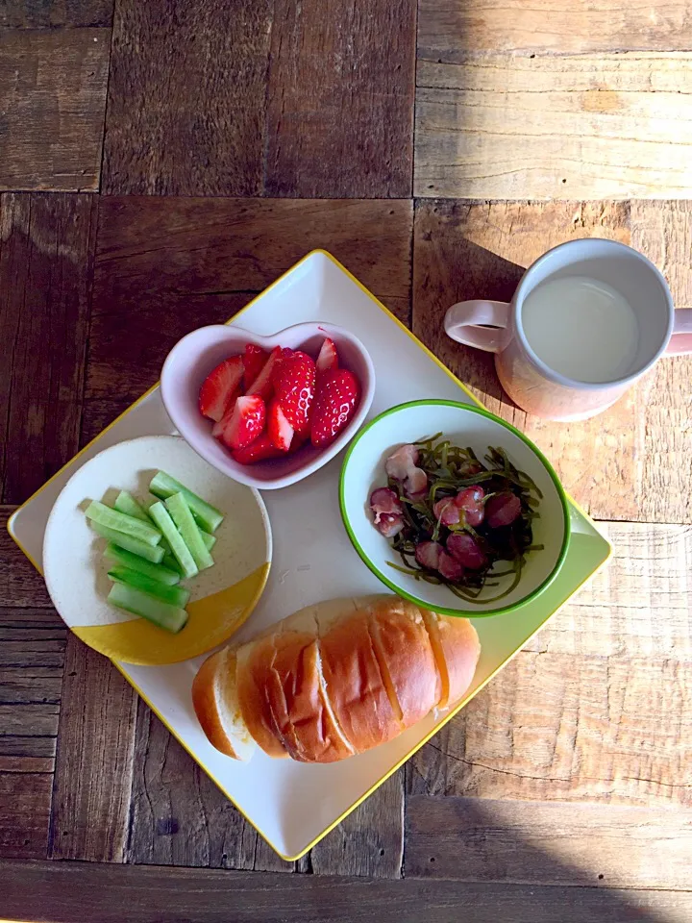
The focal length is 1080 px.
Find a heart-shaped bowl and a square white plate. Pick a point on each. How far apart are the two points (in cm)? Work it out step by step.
Heart-shaped bowl: at (232, 344), depth ≈ 60.8 cm
Square white plate: at (315, 562), depth ≈ 64.2 cm
Difference across the image ≈ 13.4 cm
Depth difference = 64.2 − 60.8 = 3.4 cm
Distance = √(difference across the image² + depth difference²) = √(13.4² + 3.4²) = 13.8 cm
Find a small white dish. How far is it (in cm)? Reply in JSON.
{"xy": [460, 435], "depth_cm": 60.3}
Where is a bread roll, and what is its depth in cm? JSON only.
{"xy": [333, 680], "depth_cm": 59.7}
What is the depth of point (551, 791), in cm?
67.1
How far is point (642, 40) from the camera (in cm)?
70.7
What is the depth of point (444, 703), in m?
0.614
